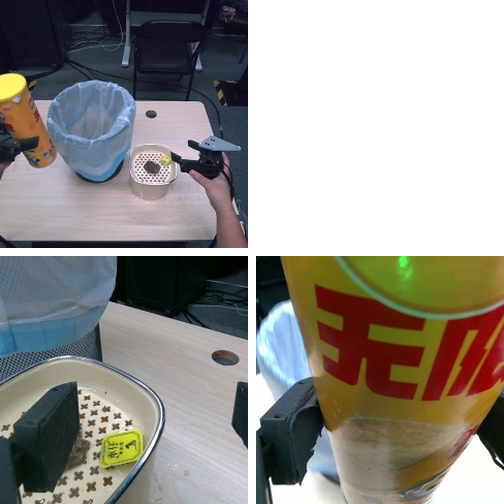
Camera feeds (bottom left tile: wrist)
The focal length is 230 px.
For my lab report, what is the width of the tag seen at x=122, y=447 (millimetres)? 33 millimetres
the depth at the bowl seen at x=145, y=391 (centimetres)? 18.0 centimetres
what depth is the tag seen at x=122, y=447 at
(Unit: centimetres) 16.4 centimetres
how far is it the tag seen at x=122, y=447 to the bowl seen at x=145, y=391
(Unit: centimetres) 4.6 centimetres
